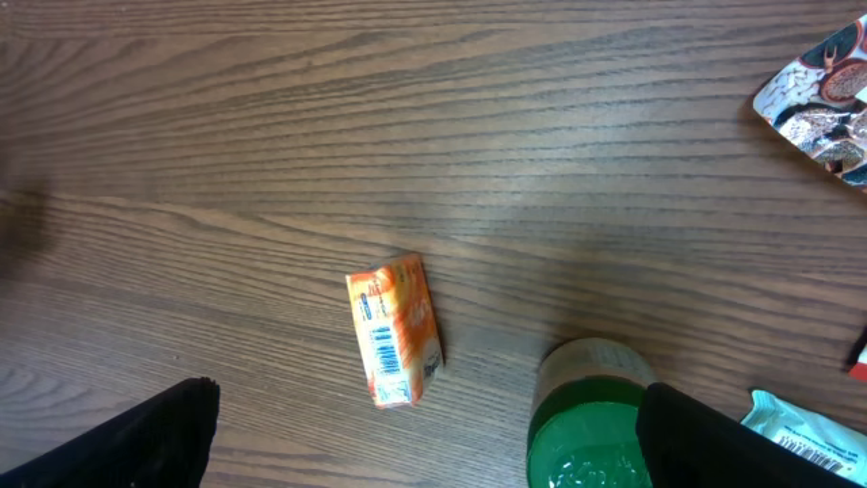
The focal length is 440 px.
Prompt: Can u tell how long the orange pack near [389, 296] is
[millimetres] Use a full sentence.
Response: The real-world length of the orange pack near [389, 296] comes to approximately 74 mm.

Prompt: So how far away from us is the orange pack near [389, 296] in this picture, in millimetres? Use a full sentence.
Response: The camera is separated from the orange pack near [389, 296] by 224 mm.

